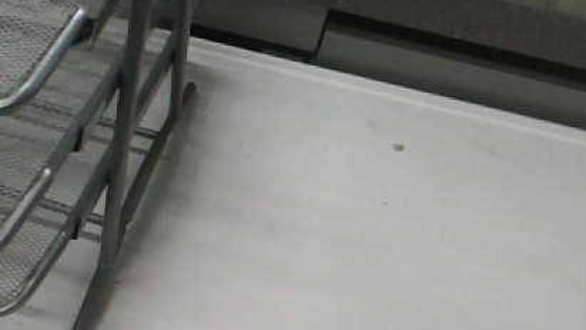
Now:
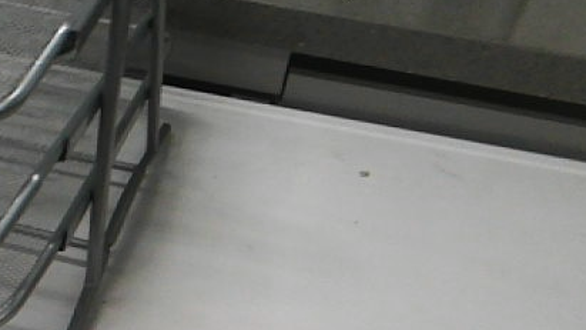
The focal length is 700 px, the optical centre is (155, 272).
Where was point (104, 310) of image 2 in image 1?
[118, 291]
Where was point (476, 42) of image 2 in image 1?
[532, 8]
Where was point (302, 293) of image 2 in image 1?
[324, 280]
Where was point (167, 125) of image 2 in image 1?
[192, 84]
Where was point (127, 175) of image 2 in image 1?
[148, 142]
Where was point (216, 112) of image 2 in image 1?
[245, 70]
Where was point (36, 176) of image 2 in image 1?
[48, 170]
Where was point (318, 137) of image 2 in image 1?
[352, 103]
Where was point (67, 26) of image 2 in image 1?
[83, 11]
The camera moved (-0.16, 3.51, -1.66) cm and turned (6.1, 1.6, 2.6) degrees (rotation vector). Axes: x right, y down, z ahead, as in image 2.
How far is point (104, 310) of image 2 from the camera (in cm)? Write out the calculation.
Same point in image 1: (118, 291)
Lens distortion: small
Corrected for the turn = (118, 291) rotated by (-6.1, -1.6, -2.6) degrees = (101, 368)
Parallax in y = 368 - 310 = 58 px
Pixels from centre = 368 - 272 = 96 px
Depth = (focal length × move down - pixels from centre × move ahead) / parallax = (700 × 3.51 - 96 × (-1.66)) / 58 = (2457 - (-159.36)) / 58 = 2616.36 / 58 = 45.1 cm
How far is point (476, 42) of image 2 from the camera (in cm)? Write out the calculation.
Same point in image 1: (532, 8)
Lens distortion: small
Corrected for the turn = (532, 8) rotated by (-6.1, -1.6, -2.6) degrees = (485, 78)
Parallax in y = 78 - 42 = 36 px
Pixels from centre = 78 - 272 = -194 px
Depth = (focal length × move down - pixels from centre × move ahead) / parallax = (700 × 3.51 - (-194) × (-1.66)) / 36 = (2457 - 322.04) / 36 = 2134.96 / 36 = 59.3 cm
